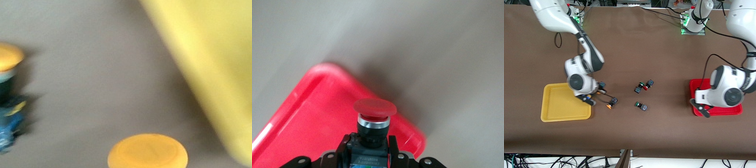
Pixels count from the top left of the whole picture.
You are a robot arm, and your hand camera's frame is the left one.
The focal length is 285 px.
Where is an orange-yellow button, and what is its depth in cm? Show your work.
Location: (147, 166)
Opposite edges: (108, 160), (187, 160)
Apparent span = 187 - 108 = 79 px
Actual span ≈ 4.0 cm
Depth = focal length * actual span / apparent span = 285 * 4.0 / 79 = 14.4 cm
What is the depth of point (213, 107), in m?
0.23
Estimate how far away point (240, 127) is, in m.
0.22
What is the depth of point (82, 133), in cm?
24.5
